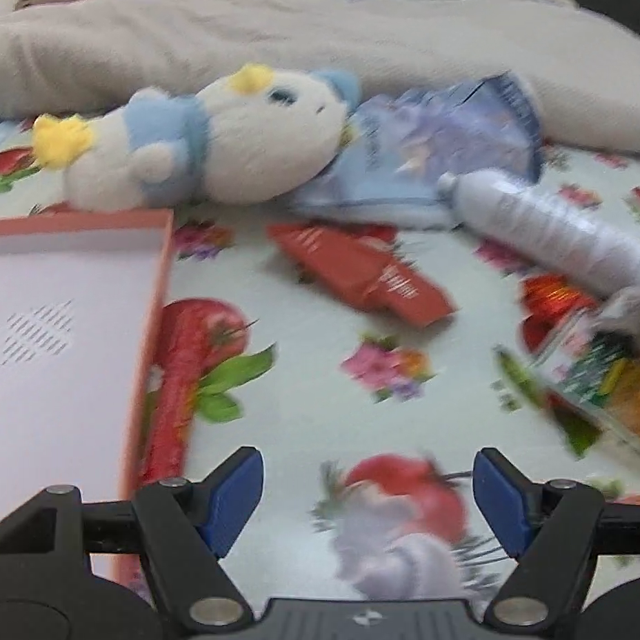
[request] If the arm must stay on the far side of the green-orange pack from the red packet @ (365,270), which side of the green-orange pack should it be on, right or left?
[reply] right
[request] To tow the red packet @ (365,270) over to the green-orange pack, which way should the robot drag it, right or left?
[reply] right
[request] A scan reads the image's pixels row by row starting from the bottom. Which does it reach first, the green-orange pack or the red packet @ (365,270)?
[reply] the green-orange pack
